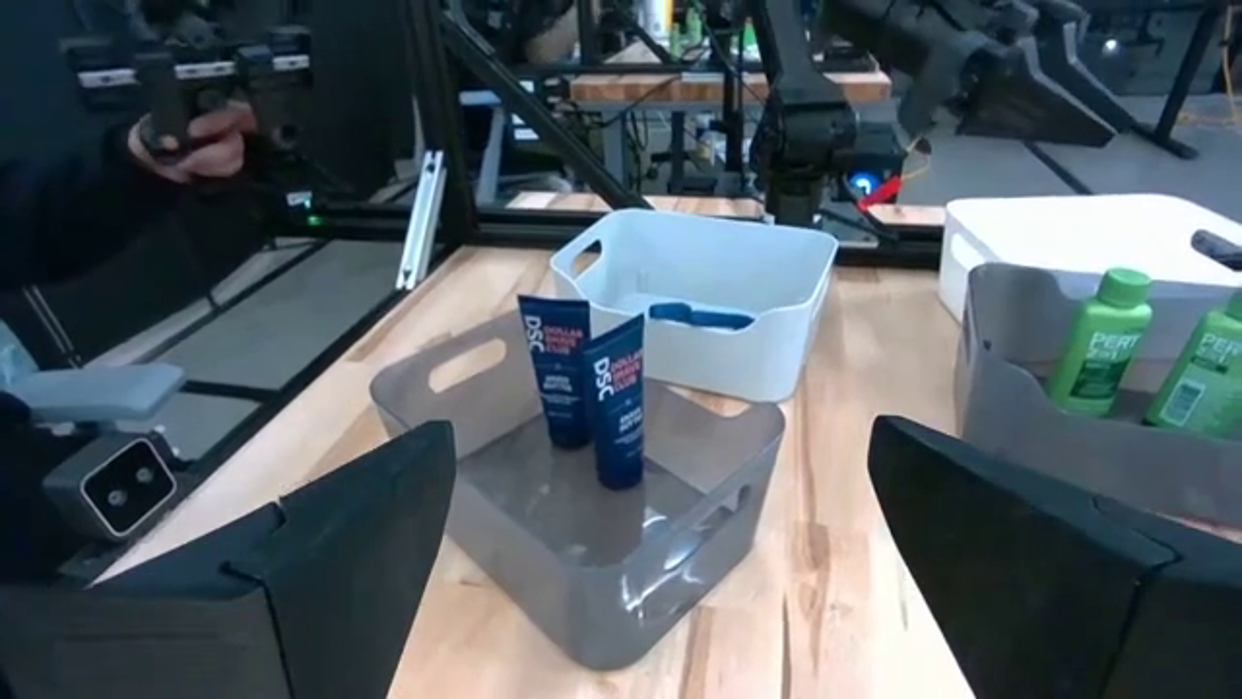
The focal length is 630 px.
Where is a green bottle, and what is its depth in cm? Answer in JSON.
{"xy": [1114, 317], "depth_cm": 36.8}
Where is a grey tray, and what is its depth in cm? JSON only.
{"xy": [606, 540], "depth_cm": 34.4}
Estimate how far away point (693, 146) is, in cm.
279.0
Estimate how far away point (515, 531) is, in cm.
25.6
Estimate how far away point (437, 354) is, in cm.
37.5
